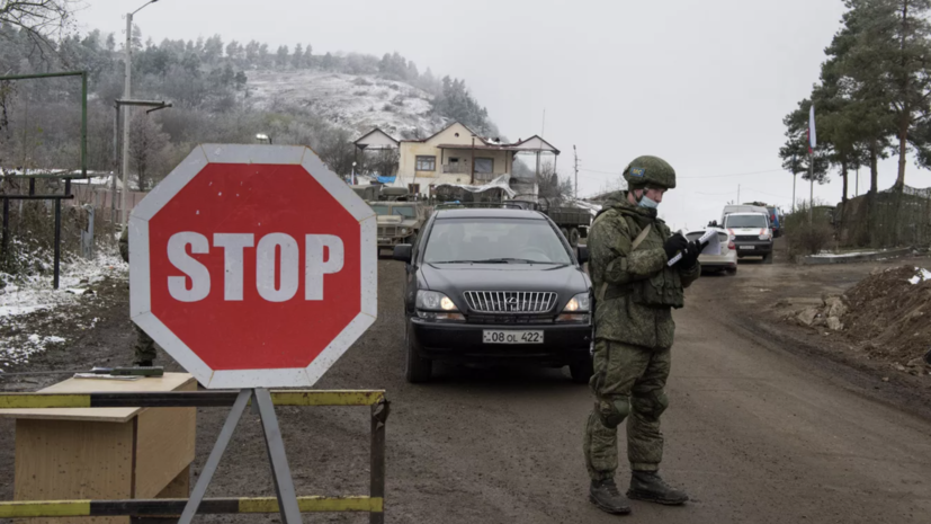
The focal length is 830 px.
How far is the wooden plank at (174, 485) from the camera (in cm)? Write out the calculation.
Opposite edges: (156, 498), (190, 466)
Physical size ≈ 25.1 cm
Size in the image = √((190 − 156)² + (498 − 466)²) = 47 px
Distance = focal length × physical size / size in the image = 830 × 25.1 / 47 = 443.3 cm
